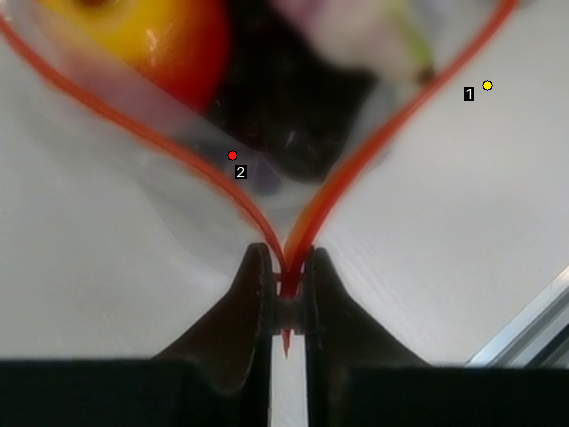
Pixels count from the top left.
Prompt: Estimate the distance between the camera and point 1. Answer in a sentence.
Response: I'd say 365 mm.

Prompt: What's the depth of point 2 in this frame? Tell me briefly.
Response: Around 267 mm.

